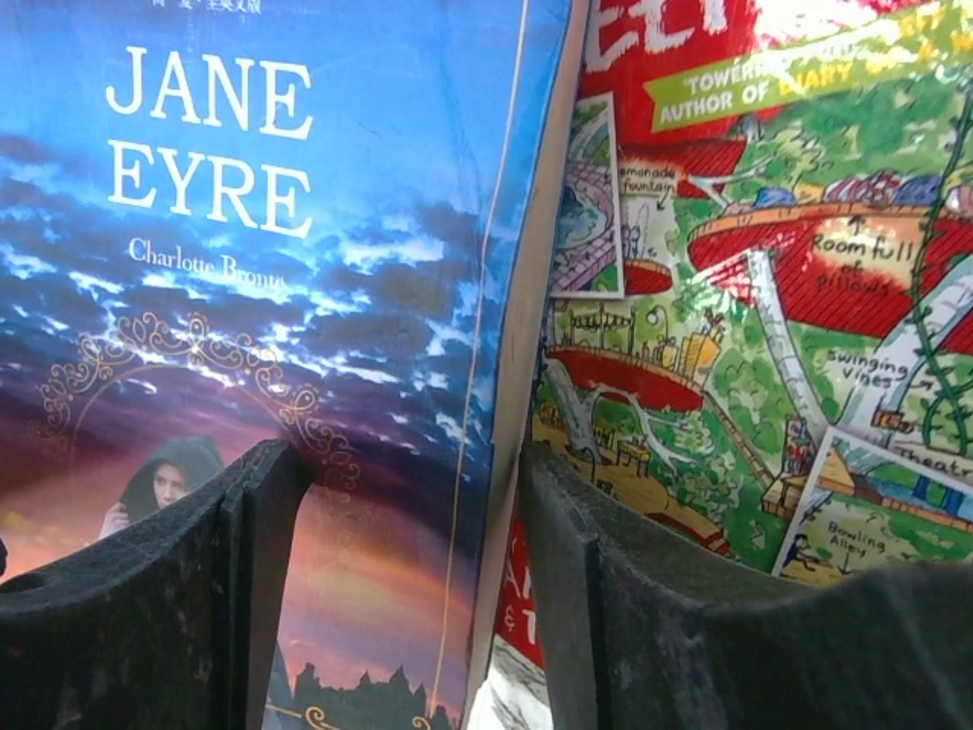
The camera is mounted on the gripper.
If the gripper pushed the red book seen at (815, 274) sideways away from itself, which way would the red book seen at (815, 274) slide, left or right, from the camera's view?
right

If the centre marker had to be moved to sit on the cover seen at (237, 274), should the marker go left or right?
left

